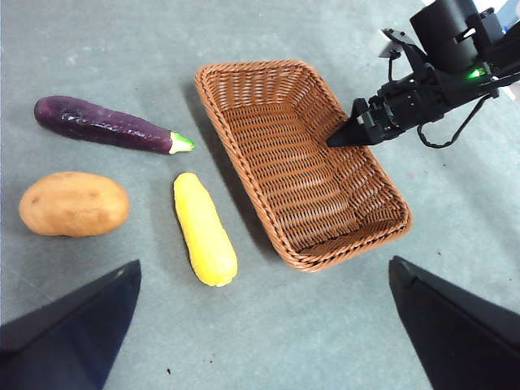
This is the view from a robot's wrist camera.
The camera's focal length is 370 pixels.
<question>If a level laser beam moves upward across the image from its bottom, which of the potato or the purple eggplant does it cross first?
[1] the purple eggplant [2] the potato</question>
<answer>2</answer>
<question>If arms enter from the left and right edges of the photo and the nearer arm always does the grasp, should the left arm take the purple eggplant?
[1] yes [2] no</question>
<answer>1</answer>
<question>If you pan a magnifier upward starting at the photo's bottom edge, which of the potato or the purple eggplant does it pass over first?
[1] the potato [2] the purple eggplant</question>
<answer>1</answer>
